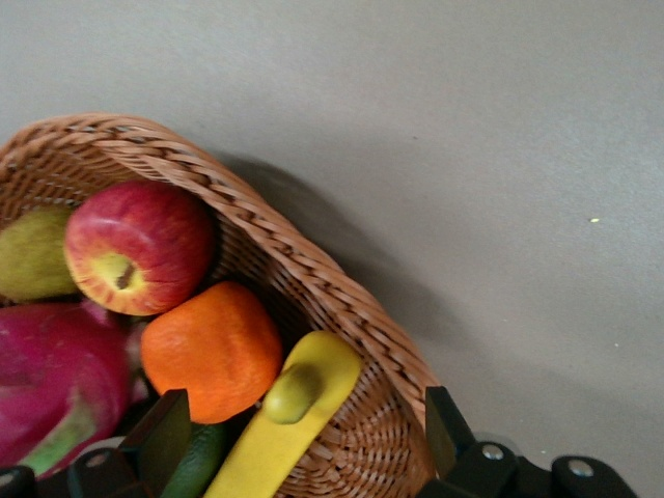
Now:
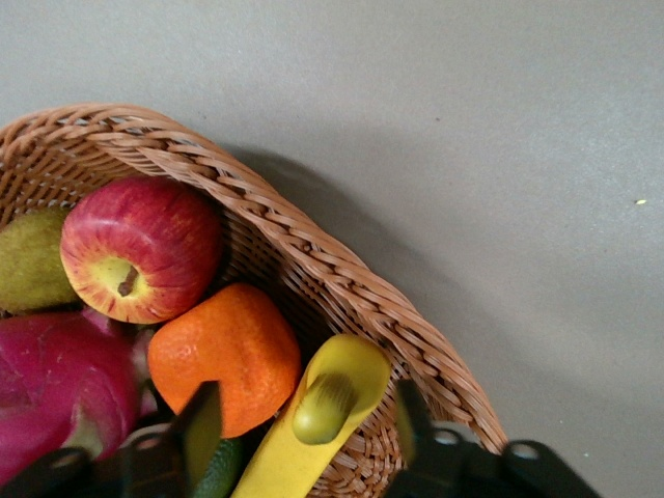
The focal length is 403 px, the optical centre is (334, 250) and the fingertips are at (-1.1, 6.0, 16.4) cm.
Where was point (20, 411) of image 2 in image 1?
[22, 390]
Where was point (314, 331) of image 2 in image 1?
[297, 328]
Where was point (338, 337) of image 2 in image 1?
[314, 333]
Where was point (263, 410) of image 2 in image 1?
[244, 398]
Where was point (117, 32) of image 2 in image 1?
[125, 45]
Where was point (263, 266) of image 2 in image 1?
[251, 266]
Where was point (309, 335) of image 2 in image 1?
[292, 332]
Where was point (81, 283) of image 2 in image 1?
[82, 276]
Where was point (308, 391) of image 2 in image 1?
[280, 378]
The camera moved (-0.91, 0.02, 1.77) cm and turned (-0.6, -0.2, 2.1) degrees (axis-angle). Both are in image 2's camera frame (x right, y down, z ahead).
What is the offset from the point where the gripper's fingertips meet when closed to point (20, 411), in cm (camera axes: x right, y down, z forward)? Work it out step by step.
In image 1: (22, 390)
Lens distortion: small
With the camera's turn undone = (22, 390) rotated by (0.6, 0.2, -2.1) degrees = (31, 396)
Disparity in y = 396 - 411 = -15 px
Pixels from centre = 396 - 250 = 146 px
Depth = (focal length * move down - pixels from centre * move ahead) / disparity = (403 * 0.02 - 146 * 1.77) / (-15) = (8.06 - 258.42) / (-15) = -250.36 / (-15) = 16.7 cm
Right of the camera: about -13.2 cm
Down from the camera: about 6.7 cm
From the fingertips = (right, down, depth) - fingertips = (-13.2, 6.7, 16.7) - (-1.1, 6.0, 16.4) = (-12.1, 0.7, 0.3) cm
Between the fingers? no
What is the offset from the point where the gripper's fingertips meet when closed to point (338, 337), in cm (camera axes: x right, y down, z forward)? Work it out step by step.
In image 1: (314, 333)
Lens distortion: small
With the camera's turn undone = (314, 333) rotated by (0.6, 0.2, -2.1) degrees = (318, 329)
Disparity in x = 318 - 338 = -20 px
Pixels from centre = 318 - 334 = -16 px
Depth = (focal length * move right - pixels from centre * move ahead) / disparity = (403 * (-0.91) - (-16) * 1.77) / (-20) = (-366.73 - (-28.32)) / (-20) = -338.41 / (-20) = 16.9 cm
Right of the camera = (x - centre x) * depth / focal length = (338 - 334) * 16.9 / 403 = 0.2 cm
Down from the camera = (y - centre y) * depth / focal length = (337 - 250) * 16.9 / 403 = 3.6 cm
From the fingertips = (right, down, depth) - fingertips = (0.2, 3.6, 16.9) - (-1.1, 6.0, 16.4) = (1.3, -2.4, 0.5) cm
Between the fingers? no
